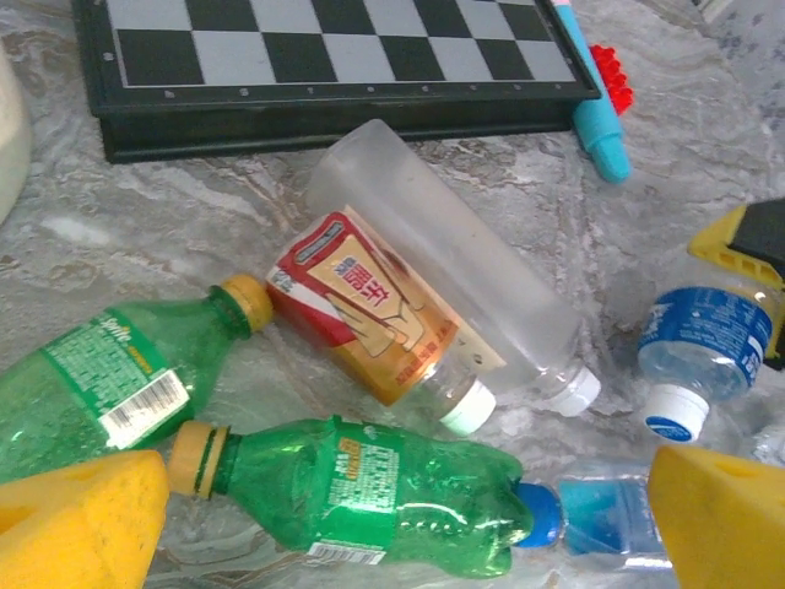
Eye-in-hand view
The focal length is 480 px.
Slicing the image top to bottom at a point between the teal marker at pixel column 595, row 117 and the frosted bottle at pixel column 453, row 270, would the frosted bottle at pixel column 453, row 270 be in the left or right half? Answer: Left.
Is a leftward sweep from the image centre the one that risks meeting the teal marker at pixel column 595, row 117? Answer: No.
